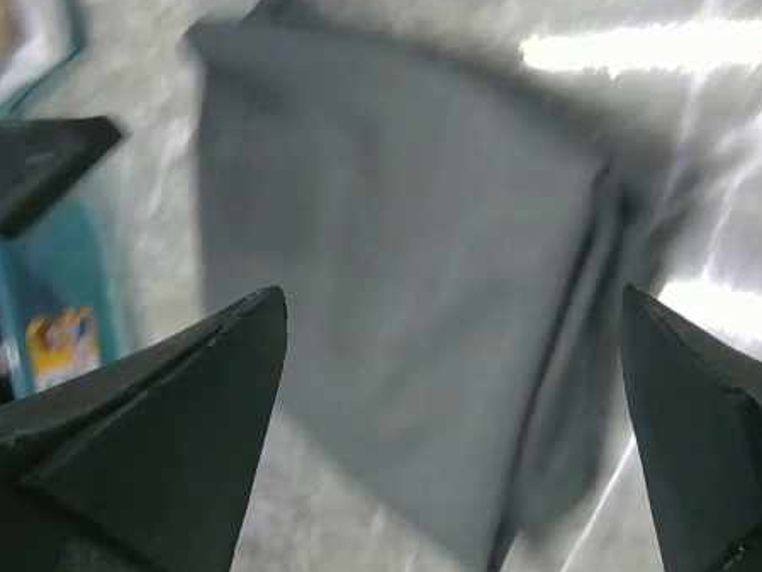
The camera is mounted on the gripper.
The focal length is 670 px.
The distance separating the cloth @ (438, 228) from the fingertips is 0.120 m.
